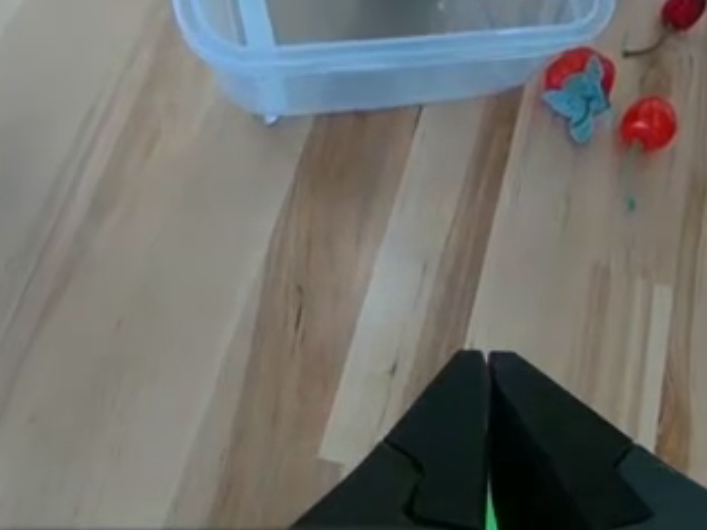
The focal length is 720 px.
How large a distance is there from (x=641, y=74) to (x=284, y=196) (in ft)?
0.626

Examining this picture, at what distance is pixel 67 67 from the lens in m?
0.307

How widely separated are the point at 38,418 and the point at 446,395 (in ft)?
0.698

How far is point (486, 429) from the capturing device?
3.04 inches

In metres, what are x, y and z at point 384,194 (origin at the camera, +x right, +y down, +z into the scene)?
(0.014, -0.030, 0.305)

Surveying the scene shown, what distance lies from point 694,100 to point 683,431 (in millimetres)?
168

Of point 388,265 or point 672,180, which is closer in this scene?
point 388,265

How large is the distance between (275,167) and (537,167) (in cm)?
11.6

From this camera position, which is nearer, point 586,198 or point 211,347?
point 211,347

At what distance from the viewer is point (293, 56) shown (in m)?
0.258

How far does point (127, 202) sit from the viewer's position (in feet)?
0.952

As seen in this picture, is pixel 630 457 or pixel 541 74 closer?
pixel 630 457

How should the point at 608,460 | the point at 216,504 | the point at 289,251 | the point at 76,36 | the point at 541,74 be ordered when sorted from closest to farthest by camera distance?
1. the point at 608,460
2. the point at 216,504
3. the point at 289,251
4. the point at 76,36
5. the point at 541,74

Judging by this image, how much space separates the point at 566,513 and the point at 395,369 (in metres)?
0.215

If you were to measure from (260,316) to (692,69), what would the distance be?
252 millimetres

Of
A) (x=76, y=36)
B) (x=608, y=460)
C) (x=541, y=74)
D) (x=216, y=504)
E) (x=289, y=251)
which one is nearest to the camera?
(x=608, y=460)

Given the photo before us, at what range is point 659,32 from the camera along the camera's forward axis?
0.357m

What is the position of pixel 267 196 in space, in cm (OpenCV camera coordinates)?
(-3.4, -2.8, 29.8)

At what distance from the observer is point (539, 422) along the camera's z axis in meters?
0.078

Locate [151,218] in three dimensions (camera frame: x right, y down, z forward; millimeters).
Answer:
(-77, -18, 289)

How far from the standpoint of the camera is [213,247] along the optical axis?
288 mm

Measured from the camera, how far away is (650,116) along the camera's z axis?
0.320 meters

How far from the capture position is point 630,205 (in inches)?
12.54
